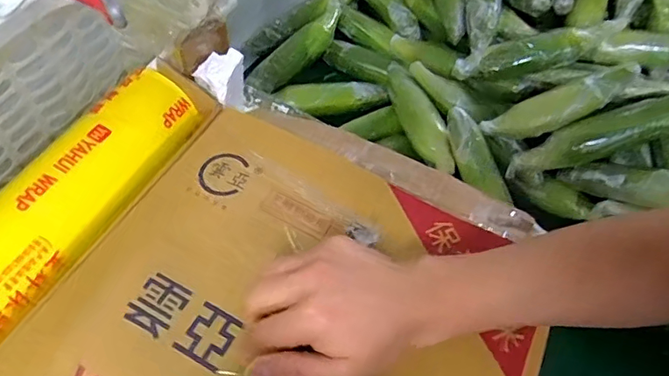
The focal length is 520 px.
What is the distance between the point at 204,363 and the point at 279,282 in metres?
0.086

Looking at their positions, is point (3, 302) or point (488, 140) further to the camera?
point (488, 140)

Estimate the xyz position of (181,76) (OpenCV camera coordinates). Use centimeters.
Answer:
(-14.2, -10.4, 48.1)

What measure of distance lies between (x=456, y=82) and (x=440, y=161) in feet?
0.424

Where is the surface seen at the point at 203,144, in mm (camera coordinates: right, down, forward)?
(-115, -38, 456)

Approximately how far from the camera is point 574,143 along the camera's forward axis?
2.309ft

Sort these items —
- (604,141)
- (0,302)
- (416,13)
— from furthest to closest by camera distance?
(416,13), (604,141), (0,302)

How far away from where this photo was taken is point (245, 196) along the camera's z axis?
1.402 ft

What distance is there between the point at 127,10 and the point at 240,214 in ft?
0.761

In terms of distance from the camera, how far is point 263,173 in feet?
1.449

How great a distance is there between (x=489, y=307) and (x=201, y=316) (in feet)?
0.649

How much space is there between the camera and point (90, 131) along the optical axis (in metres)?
0.448

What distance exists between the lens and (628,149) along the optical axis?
72.3 cm

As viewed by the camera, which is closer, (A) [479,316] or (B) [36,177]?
(A) [479,316]

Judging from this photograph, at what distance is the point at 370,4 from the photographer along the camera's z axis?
945 millimetres

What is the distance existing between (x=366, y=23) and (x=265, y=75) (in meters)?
0.223

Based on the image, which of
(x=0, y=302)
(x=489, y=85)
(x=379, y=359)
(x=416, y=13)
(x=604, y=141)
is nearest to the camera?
(x=379, y=359)

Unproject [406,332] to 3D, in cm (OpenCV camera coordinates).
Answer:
(4.3, 8.7, 31.2)

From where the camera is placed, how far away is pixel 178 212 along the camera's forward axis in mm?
420

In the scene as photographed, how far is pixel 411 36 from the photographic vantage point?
0.913 metres

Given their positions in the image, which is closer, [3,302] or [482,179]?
[3,302]

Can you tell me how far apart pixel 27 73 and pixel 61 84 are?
0.030 meters

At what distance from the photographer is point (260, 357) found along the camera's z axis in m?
0.291
